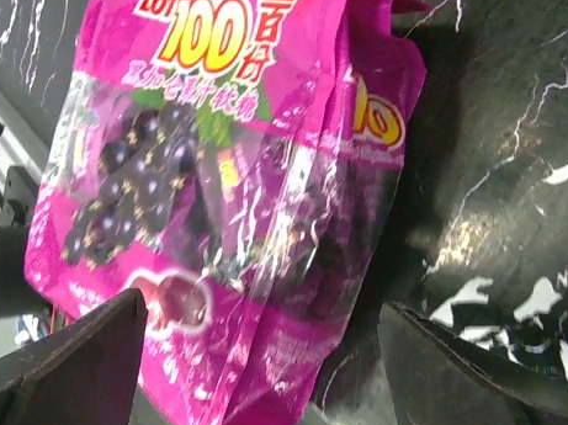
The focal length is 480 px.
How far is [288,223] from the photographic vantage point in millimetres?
143

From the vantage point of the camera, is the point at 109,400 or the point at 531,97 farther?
the point at 531,97

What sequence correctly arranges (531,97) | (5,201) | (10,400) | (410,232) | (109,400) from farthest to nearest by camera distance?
1. (5,201)
2. (410,232)
3. (531,97)
4. (109,400)
5. (10,400)

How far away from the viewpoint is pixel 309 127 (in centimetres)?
13.7

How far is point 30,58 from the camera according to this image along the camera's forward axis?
374mm

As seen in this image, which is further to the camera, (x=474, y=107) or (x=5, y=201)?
(x=5, y=201)

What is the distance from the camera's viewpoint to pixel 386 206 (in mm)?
154

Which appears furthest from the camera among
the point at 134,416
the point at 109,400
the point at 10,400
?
the point at 134,416

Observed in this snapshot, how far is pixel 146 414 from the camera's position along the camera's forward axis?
0.264m

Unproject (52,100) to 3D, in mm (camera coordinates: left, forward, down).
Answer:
(169, 349, -81)

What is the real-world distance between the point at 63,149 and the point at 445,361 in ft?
0.582

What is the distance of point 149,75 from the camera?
184 mm

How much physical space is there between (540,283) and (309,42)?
0.094 metres

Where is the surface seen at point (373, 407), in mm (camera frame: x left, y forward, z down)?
(-33, 173, 71)

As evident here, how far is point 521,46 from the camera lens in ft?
0.474

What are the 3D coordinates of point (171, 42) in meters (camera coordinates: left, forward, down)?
(0.041, 0.180, -0.062)

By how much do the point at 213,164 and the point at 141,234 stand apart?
39 millimetres

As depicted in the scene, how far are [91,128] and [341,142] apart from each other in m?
0.114

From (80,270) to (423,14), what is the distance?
0.505 ft

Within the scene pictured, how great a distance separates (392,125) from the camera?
0.503 ft

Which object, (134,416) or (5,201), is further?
(5,201)

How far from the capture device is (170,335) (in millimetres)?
158

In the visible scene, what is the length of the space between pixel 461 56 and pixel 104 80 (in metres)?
0.134
